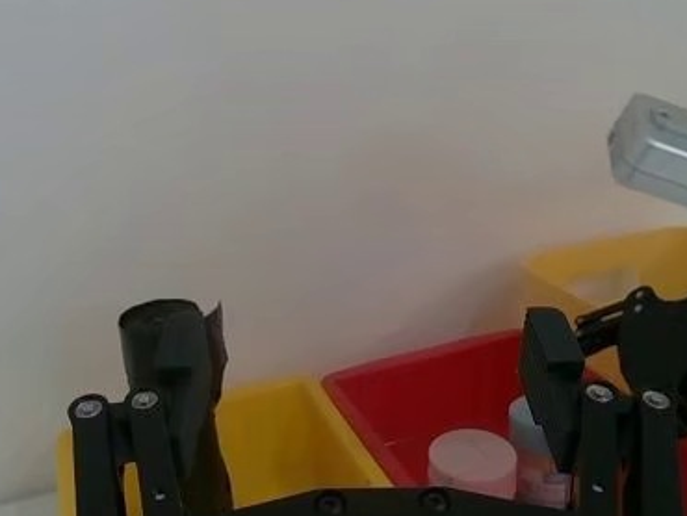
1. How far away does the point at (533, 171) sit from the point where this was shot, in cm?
60.6 cm.
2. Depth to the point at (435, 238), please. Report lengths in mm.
590 mm.
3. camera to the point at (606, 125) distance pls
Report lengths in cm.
61.5 cm.
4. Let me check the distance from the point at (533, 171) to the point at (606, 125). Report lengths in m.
0.075 m.
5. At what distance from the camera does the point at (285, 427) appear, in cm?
52.7 cm.
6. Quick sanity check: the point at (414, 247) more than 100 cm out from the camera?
No.
